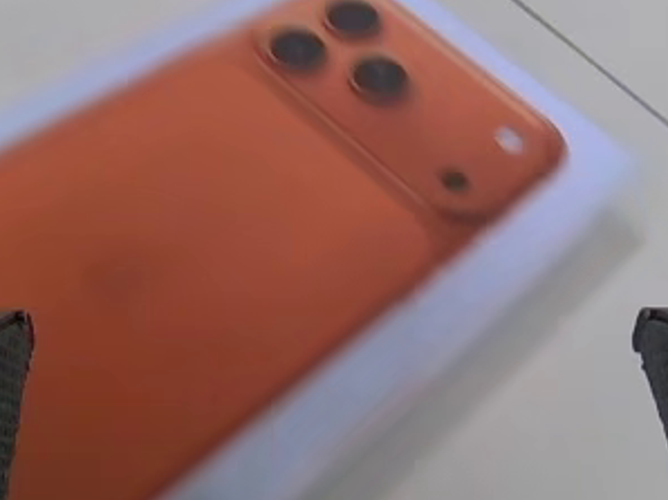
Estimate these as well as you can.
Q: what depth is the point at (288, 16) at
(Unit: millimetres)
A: 218 millimeters
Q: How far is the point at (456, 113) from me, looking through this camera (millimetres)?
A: 210 millimeters
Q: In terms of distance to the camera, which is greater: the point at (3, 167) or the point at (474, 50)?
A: The point at (474, 50)
